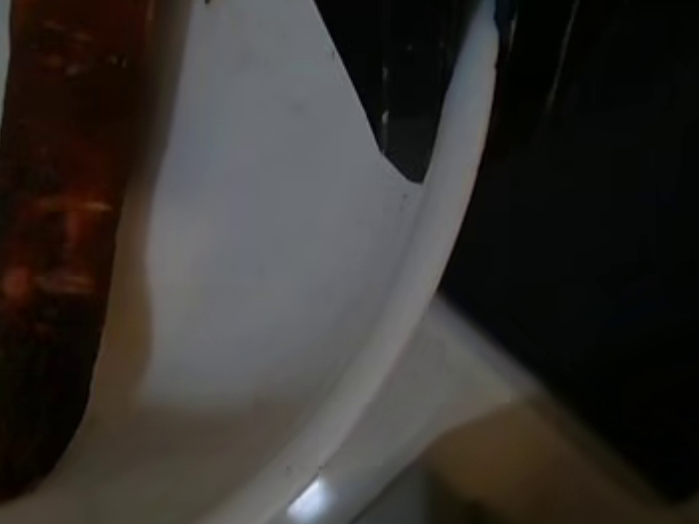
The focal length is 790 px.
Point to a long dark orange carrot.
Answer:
[62, 144]

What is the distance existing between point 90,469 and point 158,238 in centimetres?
4.1

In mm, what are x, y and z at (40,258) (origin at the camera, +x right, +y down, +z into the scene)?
(-51, -1, 131)

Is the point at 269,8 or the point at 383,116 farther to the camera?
the point at 269,8

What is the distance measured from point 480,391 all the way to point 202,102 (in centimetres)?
62.1

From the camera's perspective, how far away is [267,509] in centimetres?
9.0

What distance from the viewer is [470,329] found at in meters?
0.70

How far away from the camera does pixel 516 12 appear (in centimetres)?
7.0

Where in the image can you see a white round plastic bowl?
[243,423]

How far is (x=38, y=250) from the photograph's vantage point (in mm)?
131

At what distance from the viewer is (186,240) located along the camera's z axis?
0.451 feet

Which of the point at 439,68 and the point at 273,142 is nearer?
the point at 439,68

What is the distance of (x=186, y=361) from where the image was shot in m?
0.13

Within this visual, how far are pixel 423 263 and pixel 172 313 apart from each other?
6.7cm

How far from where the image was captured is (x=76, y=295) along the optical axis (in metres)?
0.13

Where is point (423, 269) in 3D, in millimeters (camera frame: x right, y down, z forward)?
(8, 1, 82)

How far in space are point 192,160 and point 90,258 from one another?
24mm

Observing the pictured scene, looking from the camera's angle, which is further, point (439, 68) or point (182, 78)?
point (182, 78)

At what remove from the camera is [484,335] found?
70.6cm
